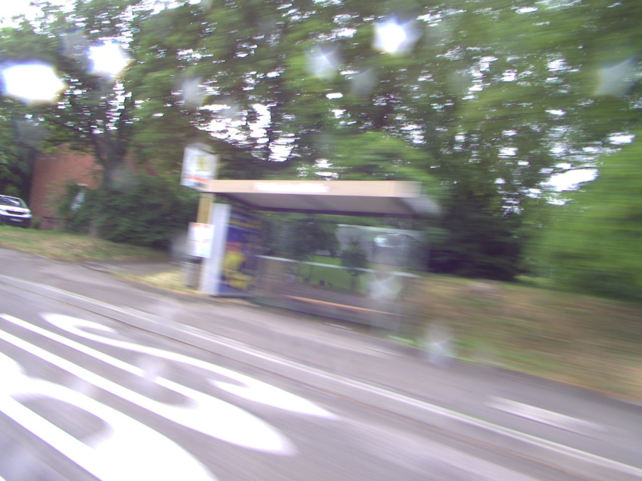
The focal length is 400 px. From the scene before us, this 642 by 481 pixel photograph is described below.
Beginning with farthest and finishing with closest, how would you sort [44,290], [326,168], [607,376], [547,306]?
[326,168], [547,306], [44,290], [607,376]

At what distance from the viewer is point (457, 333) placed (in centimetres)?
754

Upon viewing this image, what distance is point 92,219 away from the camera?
16550 mm

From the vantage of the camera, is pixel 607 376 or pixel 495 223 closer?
pixel 607 376

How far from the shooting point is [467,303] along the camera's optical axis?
8.46 metres

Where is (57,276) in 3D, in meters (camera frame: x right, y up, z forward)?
(-6.42, -0.85, 9.43)

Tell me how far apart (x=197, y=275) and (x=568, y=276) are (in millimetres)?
7915

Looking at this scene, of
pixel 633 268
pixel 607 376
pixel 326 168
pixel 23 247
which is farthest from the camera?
pixel 23 247

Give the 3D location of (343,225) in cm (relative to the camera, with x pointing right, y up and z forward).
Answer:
(53, 34, 962)

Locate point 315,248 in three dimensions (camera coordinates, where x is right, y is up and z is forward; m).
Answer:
(-0.14, -0.20, 10.31)

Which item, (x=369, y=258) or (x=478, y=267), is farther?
(x=478, y=267)

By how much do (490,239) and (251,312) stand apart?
15.0 metres

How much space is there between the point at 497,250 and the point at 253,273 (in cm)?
1455

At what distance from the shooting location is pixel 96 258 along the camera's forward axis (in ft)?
47.5

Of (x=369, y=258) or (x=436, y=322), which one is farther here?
(x=369, y=258)

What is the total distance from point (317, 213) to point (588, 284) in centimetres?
511

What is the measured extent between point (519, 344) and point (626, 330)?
1.88m

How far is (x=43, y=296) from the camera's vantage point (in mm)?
7333

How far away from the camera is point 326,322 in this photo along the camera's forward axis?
8314 mm

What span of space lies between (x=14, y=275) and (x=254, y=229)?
548 centimetres

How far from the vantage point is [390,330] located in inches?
307

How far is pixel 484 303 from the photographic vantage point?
27.5 feet

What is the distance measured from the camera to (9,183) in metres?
27.5
